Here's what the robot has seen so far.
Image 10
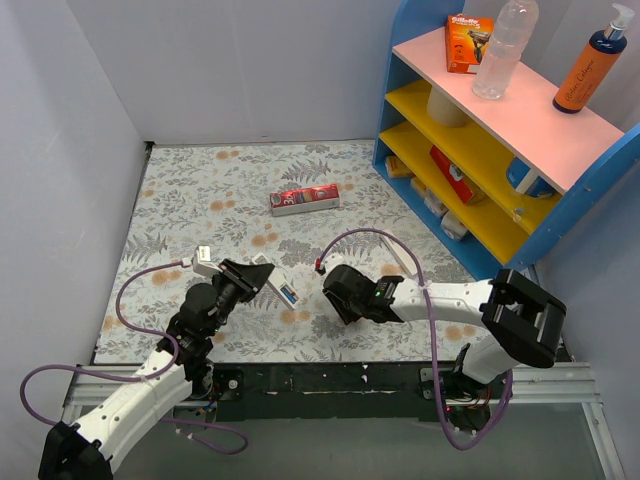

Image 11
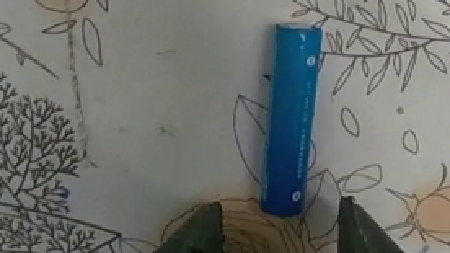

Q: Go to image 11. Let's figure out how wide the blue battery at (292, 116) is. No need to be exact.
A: 1 centimetre
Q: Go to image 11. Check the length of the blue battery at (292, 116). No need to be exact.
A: 4 centimetres
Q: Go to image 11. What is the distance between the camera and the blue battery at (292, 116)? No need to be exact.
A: 14 centimetres
